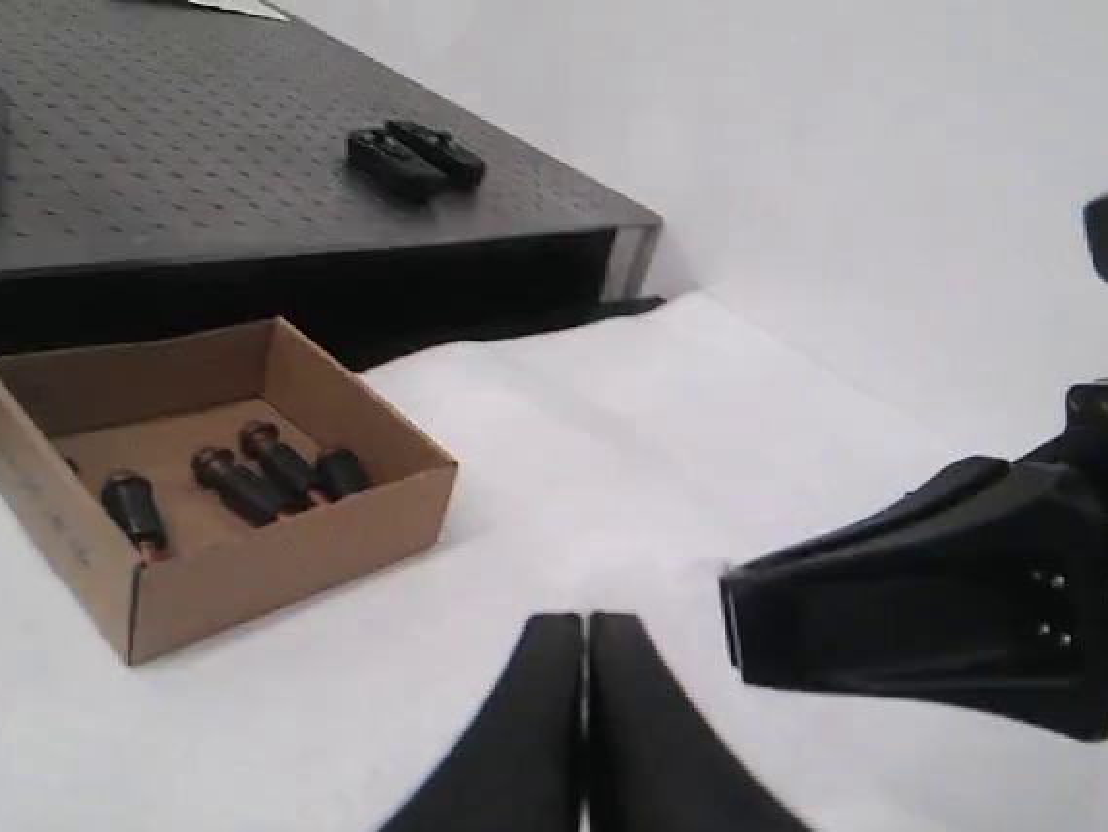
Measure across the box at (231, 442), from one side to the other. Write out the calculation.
Physical span ≈ 15.8 cm
Edges: (24, 525), (367, 389)
Apparent span = sqrt((367 - 24)^2 + (525 - 389)^2) = 369 px
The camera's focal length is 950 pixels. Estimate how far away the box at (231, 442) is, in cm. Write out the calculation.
Depth = focal length * physical span / apparent span = 950 * 15.8 / 369 = 40.7 cm
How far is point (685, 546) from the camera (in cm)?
52.2
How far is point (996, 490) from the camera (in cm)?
21.5
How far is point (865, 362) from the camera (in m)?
0.764
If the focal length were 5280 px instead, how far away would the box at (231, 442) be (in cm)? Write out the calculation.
Depth = focal length * physical span / apparent span = 5280 * 15.8 / 369 = 226.1 cm
